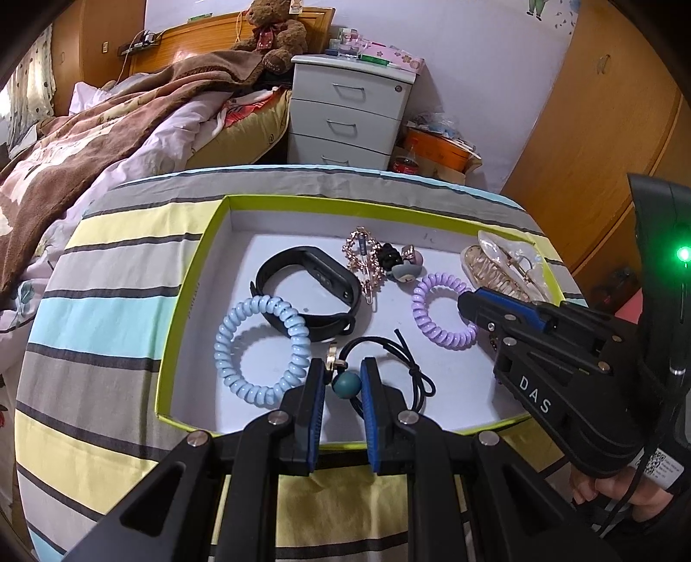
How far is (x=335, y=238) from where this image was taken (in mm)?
201

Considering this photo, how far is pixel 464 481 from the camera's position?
62 mm

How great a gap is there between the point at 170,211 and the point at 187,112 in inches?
19.65

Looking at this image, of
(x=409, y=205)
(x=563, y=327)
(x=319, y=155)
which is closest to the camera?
(x=563, y=327)

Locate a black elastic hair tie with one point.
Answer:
(345, 384)

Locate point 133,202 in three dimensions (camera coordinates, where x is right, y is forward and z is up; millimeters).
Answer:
(-213, 197, 98)

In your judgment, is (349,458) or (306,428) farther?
(349,458)

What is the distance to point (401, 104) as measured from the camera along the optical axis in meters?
0.666

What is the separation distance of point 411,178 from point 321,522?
325 mm

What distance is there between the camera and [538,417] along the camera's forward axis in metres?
0.077

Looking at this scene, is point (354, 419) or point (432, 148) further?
point (432, 148)

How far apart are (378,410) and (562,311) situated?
13.6cm

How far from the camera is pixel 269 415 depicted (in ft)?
0.261

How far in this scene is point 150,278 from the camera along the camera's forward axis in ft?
0.506

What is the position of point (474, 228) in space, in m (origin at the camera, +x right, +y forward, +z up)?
(0.112, 0.200, 0.058)

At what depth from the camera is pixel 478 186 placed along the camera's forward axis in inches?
48.01

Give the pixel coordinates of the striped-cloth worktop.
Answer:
(108, 311)

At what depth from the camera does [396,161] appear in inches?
37.21
